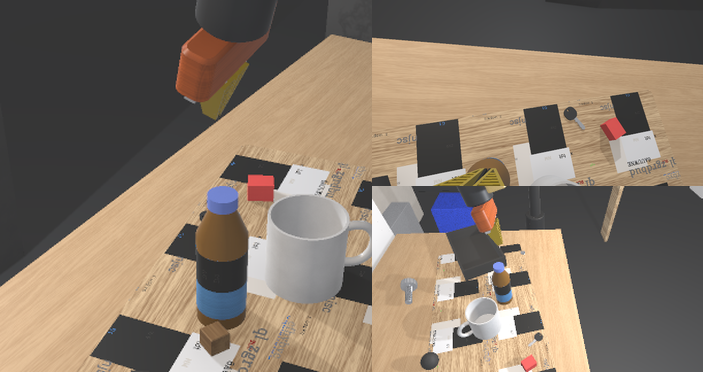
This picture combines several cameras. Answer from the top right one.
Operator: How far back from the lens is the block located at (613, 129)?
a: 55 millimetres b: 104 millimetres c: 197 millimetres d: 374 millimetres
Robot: d: 374 millimetres
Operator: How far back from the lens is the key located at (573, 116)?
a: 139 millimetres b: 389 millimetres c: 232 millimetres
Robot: b: 389 millimetres
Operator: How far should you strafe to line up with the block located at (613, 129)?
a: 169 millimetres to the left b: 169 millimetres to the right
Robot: b: 169 millimetres to the right
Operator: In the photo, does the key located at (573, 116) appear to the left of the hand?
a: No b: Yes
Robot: a: No
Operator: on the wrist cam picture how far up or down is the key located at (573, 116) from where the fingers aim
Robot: 9 millimetres up
